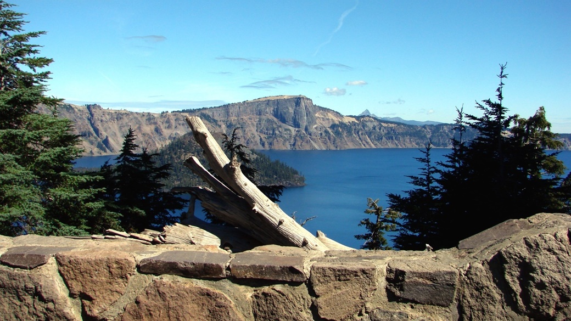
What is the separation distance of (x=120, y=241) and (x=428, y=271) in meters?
2.07

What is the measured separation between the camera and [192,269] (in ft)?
7.80

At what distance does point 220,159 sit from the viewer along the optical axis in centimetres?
448

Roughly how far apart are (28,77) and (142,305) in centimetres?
1620

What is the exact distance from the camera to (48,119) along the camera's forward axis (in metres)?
15.2

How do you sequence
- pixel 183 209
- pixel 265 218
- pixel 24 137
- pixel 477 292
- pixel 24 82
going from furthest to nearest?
pixel 183 209 > pixel 24 82 > pixel 24 137 > pixel 265 218 > pixel 477 292

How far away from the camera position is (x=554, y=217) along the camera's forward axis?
103 inches

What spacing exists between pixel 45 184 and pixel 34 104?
9.27 feet

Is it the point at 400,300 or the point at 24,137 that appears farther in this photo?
the point at 24,137

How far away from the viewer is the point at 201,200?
4.74m

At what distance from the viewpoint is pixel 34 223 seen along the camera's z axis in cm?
1314

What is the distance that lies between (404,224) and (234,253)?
694 inches

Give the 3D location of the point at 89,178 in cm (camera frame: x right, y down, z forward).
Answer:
(-660, 61, 1488)

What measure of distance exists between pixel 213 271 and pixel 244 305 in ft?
0.81

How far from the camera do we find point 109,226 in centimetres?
1510

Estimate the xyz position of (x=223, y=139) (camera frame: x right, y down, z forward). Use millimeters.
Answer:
(-2760, -924, 19547)

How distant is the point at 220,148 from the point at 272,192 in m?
14.2

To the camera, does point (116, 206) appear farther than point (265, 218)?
Yes

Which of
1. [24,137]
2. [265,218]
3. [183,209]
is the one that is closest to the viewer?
[265,218]

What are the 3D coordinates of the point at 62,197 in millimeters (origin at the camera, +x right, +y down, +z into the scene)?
(-6945, 1147, 13766)

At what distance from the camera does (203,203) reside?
4699 mm

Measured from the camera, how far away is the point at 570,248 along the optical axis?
2.11m
